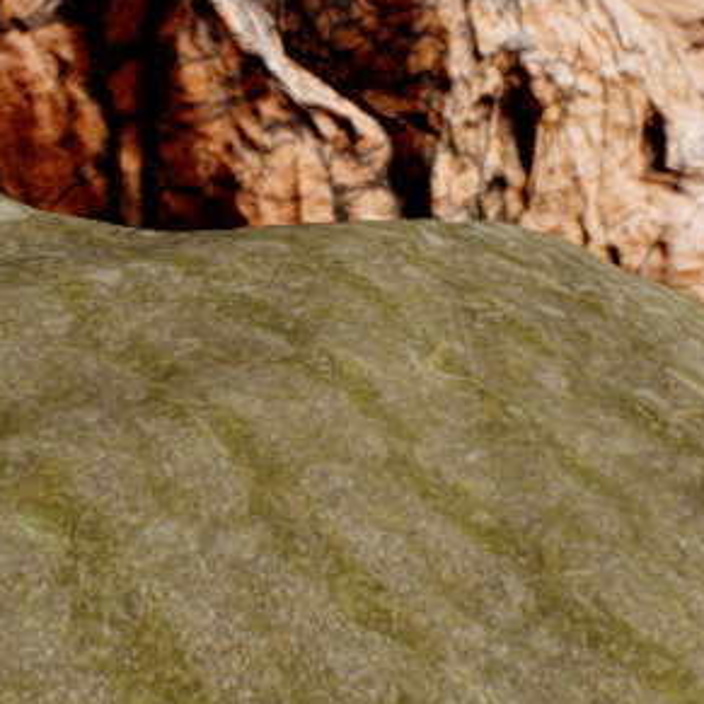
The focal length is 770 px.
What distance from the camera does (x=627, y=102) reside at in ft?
94.8

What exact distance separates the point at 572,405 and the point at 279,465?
7722 mm

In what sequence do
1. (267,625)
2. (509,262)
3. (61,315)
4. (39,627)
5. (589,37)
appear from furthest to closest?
(589,37) > (509,262) > (61,315) > (267,625) > (39,627)

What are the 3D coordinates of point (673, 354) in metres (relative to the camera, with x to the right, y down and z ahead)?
(7.87, -0.12, 20.76)

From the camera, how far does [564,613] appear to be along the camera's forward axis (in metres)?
11.9

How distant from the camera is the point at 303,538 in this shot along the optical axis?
449 inches

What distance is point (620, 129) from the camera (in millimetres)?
29092

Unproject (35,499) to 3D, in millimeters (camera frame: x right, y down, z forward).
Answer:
(-4309, 1952, 10341)

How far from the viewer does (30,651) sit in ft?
27.7

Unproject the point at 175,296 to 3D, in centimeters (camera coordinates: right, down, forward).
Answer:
(-403, -130, 1708)

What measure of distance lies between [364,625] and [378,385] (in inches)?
224

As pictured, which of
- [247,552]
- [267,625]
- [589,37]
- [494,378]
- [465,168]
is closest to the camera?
[267,625]

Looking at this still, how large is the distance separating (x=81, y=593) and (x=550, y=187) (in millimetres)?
22887

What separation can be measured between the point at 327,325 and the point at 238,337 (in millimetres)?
2050

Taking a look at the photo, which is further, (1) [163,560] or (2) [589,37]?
(2) [589,37]

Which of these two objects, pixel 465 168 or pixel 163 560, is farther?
pixel 465 168

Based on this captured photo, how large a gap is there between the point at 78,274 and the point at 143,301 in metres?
1.99

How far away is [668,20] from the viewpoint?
41.4 metres

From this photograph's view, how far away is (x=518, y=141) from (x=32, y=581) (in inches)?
871

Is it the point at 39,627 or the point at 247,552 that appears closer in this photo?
the point at 39,627

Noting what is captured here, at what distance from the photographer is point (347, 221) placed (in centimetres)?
2425

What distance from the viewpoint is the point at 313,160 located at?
23.3m

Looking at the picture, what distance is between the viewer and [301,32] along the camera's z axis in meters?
24.9
